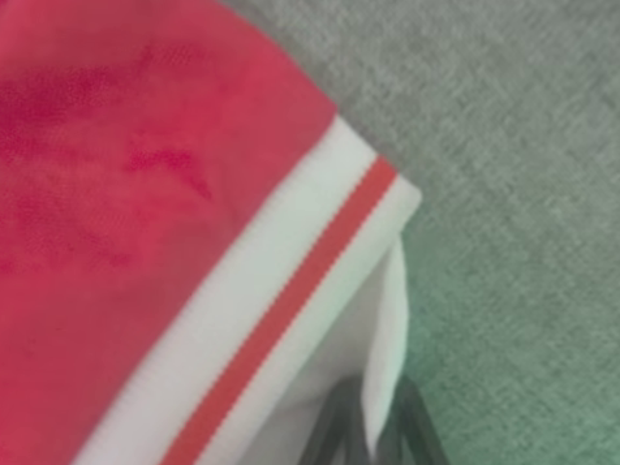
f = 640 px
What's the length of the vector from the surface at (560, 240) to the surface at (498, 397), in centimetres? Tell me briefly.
It comes to 2.7 cm.
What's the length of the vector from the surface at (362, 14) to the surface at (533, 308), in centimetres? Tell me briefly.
It comes to 5.3 cm.
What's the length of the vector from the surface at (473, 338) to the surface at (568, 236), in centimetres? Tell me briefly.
It comes to 2.2 cm.
